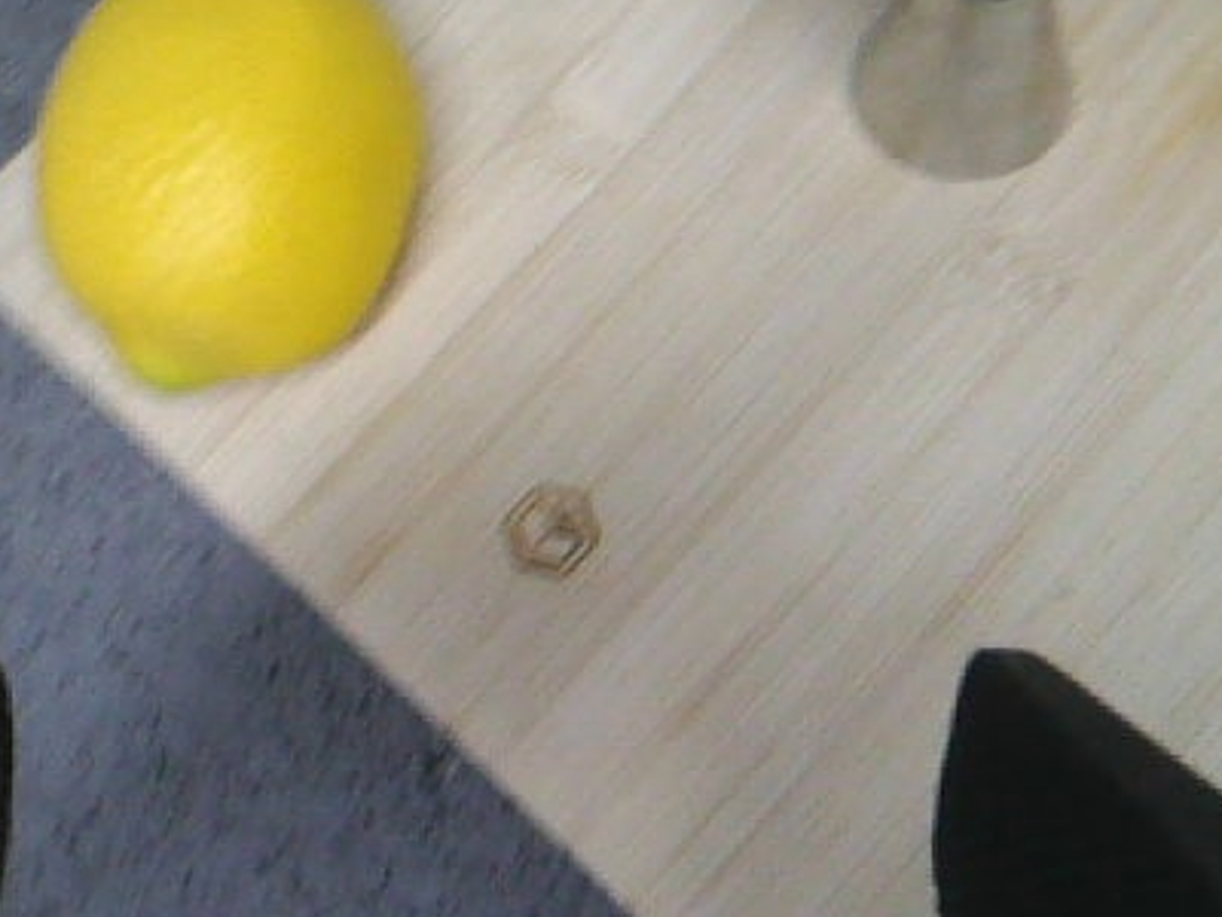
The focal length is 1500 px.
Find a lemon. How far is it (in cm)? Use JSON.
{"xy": [230, 126], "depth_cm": 23.9}
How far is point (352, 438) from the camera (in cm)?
28.2
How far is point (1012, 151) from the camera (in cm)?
27.7
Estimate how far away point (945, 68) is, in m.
0.265
